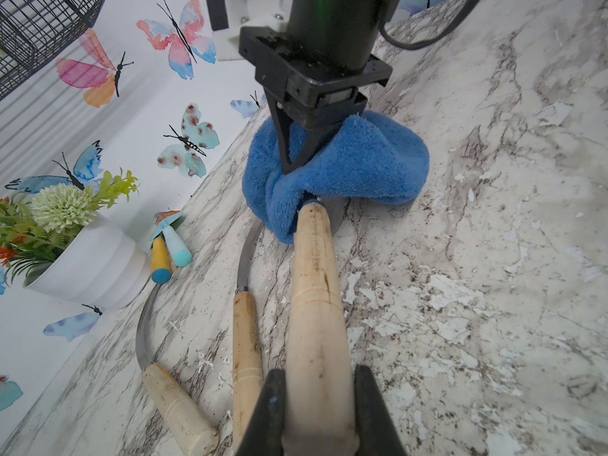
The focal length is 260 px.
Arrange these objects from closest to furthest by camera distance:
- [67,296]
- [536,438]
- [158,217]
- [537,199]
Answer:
1. [536,438]
2. [537,199]
3. [67,296]
4. [158,217]

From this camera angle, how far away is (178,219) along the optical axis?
19.98 inches

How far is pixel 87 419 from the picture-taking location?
0.313 meters

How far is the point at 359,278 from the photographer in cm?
21.5

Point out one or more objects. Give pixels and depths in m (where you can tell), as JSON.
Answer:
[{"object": "marble tabletop", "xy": [536, 277], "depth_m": 0.149}, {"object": "small sickle", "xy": [314, 301]}]

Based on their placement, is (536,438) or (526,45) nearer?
(536,438)

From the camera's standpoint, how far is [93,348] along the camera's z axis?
406 millimetres

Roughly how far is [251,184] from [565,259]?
225mm

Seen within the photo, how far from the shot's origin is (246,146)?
0.526 metres

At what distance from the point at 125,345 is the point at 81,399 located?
7.9cm

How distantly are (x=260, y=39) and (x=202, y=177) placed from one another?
0.483 metres

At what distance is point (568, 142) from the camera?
182mm

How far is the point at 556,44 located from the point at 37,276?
2.171 feet

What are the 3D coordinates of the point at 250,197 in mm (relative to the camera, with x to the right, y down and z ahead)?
(-50, -27, 245)

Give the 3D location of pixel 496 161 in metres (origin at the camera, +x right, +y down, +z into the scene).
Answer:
(0.154, -0.050, 0.205)

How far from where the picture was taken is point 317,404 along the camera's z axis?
0.229 ft

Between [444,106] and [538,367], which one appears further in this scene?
[444,106]

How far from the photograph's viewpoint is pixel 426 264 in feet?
0.624
